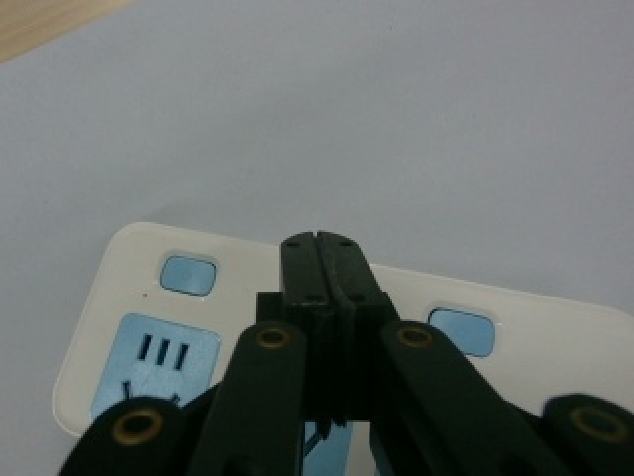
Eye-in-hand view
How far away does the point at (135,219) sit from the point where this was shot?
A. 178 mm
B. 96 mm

A

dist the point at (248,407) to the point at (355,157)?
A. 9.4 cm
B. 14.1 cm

B

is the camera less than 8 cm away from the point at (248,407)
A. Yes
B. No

A

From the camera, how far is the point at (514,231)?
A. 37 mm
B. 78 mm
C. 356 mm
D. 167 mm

D

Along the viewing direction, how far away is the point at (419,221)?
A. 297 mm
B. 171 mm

B

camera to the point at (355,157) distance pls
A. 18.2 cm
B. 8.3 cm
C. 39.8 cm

A

